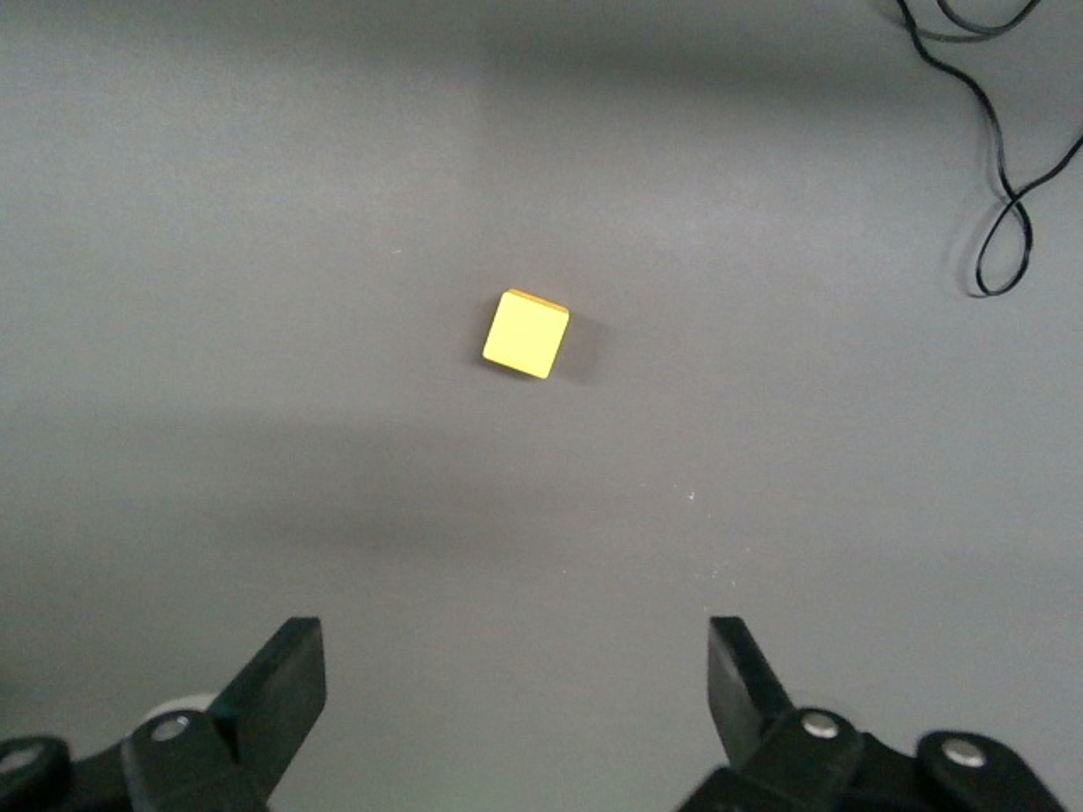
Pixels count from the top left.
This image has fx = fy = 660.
| estimated width of the yellow block | 5.1 centimeters |
| depth at the yellow block | 47.1 centimeters |
